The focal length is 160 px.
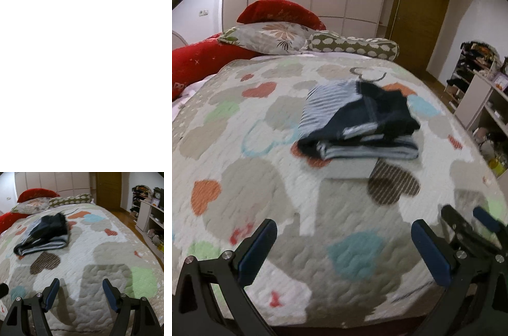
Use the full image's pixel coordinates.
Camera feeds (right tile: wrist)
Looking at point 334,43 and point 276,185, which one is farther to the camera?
point 334,43

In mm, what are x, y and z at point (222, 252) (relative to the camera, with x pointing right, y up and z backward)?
(-133, -92, -122)

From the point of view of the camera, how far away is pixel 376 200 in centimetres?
18.1

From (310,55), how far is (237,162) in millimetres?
581

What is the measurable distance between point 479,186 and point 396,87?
1.083ft

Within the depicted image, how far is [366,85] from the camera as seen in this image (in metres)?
0.24

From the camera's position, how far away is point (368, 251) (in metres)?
0.14

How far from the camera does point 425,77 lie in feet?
7.67

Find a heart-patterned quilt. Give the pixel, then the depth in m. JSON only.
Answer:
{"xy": [247, 165], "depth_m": 0.192}

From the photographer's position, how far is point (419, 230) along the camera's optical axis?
0.305ft

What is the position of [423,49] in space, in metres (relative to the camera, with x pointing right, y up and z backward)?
(1.490, 2.193, -1.994)

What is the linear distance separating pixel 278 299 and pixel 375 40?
897 millimetres

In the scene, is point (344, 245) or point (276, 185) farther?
point (276, 185)

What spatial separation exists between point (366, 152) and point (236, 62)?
26.65 inches

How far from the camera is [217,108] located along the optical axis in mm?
271

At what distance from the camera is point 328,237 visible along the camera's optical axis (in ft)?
0.50

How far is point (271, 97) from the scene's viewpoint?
0.30 m
